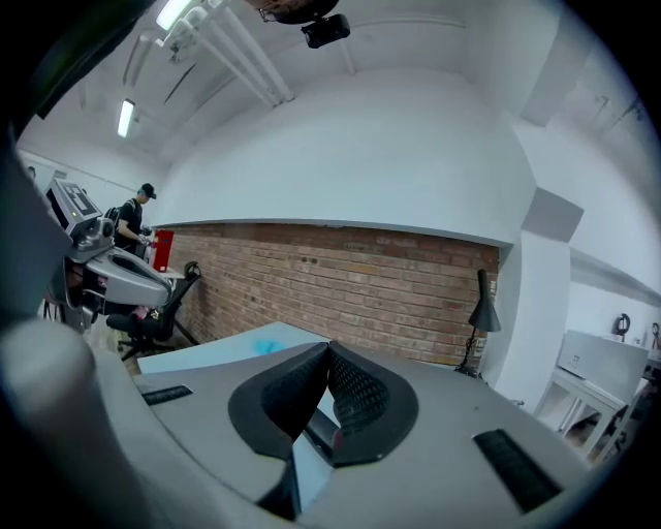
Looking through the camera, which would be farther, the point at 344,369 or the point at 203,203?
the point at 203,203

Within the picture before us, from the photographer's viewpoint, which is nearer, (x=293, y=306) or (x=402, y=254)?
(x=402, y=254)

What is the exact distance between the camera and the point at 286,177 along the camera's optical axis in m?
0.924

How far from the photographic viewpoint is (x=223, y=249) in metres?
1.288

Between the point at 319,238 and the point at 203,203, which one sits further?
the point at 203,203

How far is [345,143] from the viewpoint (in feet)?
2.614

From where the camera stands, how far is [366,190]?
2.407ft

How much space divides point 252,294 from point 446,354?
1.305m

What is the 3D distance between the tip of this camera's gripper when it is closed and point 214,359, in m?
0.614

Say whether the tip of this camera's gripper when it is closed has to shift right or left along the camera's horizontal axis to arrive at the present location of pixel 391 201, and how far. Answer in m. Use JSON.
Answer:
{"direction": "right", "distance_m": 0.306}

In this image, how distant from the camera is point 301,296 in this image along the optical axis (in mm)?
958

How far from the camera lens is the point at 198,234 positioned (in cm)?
151.2

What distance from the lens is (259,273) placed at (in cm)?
109.6

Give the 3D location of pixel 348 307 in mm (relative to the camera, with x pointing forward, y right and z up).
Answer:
(851, 108, -236)

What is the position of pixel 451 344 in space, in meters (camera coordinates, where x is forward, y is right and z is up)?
(0.639, 0.638, -0.413)

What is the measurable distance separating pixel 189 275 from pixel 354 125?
1711 mm

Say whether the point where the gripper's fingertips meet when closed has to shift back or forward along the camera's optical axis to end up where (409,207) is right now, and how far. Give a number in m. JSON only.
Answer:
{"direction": "forward", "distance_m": 0.549}

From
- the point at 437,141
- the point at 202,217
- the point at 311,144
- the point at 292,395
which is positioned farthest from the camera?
the point at 202,217

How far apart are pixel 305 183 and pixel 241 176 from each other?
697 mm

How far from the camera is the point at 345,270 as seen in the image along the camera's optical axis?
87.8 centimetres

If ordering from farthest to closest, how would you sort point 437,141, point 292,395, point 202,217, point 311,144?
1. point 202,217
2. point 311,144
3. point 437,141
4. point 292,395

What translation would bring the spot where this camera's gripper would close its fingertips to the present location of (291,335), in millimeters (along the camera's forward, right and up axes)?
(717, -202, -341)

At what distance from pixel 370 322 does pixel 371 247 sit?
0.410 m

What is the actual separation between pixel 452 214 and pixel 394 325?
0.617 meters

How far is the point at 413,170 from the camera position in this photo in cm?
65.4

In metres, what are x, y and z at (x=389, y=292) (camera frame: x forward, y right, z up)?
(0.783, 0.318, -0.146)

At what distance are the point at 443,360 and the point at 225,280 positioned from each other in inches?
65.81
